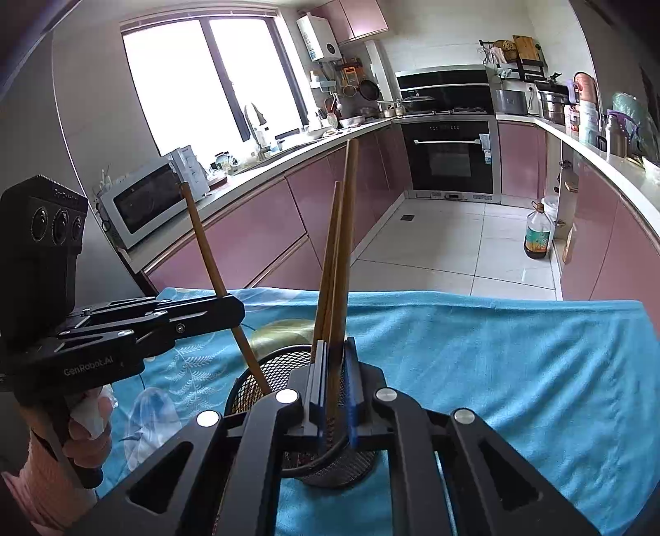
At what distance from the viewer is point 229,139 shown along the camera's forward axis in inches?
57.08

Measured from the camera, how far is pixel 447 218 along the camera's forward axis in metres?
1.812

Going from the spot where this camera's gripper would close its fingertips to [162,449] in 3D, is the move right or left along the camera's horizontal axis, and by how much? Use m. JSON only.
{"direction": "left", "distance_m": 0.050}

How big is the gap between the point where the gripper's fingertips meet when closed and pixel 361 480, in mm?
127

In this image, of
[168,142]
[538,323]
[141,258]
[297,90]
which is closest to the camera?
[538,323]

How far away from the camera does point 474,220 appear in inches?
66.61

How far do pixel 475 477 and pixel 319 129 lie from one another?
75.09 inches

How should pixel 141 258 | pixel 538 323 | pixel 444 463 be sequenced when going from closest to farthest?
pixel 444 463, pixel 538 323, pixel 141 258

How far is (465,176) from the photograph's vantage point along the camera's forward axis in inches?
70.85

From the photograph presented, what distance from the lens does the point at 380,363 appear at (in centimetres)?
24.5

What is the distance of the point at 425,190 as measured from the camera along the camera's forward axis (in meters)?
2.116

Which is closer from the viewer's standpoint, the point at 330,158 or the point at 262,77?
the point at 330,158

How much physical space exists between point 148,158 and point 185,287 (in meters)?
0.843

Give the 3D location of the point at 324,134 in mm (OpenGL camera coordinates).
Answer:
(-50, 1055, -1542)

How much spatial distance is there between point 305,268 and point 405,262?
2.182 ft

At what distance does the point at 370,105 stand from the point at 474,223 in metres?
1.644

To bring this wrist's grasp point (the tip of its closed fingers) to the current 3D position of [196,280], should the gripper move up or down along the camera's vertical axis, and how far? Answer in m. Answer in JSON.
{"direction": "up", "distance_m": 0.055}

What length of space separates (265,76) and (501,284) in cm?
232.2

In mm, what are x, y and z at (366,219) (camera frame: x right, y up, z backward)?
(244, 461, -1724)

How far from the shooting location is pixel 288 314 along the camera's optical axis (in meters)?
0.337

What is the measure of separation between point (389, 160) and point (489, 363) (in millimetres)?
2057

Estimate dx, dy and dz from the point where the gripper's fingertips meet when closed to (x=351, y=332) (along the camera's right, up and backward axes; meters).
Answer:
(0.022, -0.018, -0.158)

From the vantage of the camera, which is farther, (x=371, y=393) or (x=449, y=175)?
(x=449, y=175)

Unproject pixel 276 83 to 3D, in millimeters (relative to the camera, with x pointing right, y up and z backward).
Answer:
(-476, 1761, -1650)

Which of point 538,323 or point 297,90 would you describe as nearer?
point 538,323

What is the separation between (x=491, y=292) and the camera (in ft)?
3.773

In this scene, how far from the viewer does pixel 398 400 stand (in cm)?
7.5
